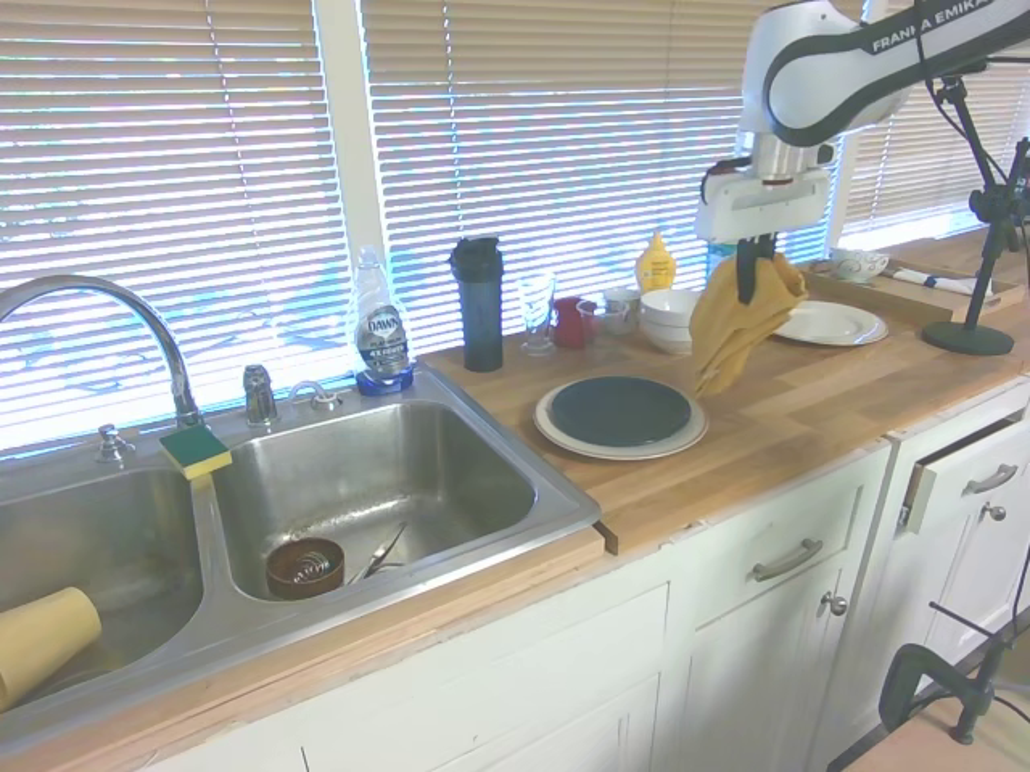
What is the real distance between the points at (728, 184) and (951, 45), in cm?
25.2
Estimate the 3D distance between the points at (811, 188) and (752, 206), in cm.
10.3
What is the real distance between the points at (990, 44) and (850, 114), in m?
0.112
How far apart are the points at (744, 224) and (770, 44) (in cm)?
19.8
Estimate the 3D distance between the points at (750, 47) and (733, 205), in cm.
17.3
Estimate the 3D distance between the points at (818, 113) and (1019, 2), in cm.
15.9
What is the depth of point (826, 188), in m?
0.829
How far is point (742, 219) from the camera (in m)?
0.791
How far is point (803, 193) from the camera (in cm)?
82.0
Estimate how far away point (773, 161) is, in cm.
75.4
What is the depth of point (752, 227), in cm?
80.4
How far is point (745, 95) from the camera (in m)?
0.751
